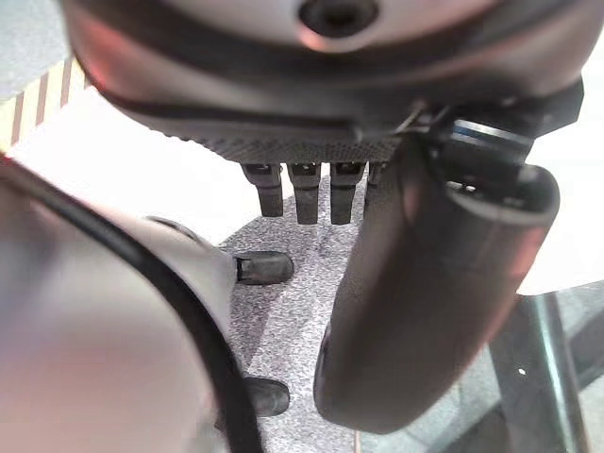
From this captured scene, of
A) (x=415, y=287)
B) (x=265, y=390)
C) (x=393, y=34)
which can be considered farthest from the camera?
(x=265, y=390)

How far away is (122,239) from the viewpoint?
0.127 meters

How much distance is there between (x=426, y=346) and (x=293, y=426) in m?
0.645

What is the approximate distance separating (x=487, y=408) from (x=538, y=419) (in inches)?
13.93

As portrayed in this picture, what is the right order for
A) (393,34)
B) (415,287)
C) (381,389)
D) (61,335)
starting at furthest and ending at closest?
(61,335), (381,389), (415,287), (393,34)

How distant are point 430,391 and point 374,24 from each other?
9.3 centimetres

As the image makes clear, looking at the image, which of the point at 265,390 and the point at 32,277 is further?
the point at 265,390

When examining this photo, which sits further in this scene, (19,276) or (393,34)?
(19,276)

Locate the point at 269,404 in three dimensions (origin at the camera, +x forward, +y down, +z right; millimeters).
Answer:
(537, 313, -87)

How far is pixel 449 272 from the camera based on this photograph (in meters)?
0.062

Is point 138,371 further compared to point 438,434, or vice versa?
point 438,434

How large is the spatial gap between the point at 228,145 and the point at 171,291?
2.08 inches

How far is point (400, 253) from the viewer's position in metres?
0.065

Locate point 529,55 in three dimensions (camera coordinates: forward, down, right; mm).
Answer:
(44, -29, 34)

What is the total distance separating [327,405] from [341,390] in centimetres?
1.6

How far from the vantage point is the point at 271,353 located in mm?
599

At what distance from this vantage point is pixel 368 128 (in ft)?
0.199

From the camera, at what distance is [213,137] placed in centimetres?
6.9

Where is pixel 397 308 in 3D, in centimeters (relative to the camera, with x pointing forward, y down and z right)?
(7.1, 1.7, 2.1)

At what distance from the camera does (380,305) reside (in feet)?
0.241

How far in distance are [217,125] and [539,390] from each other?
0.426 meters

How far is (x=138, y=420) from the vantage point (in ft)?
0.370

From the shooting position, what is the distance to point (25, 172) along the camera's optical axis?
11.4cm
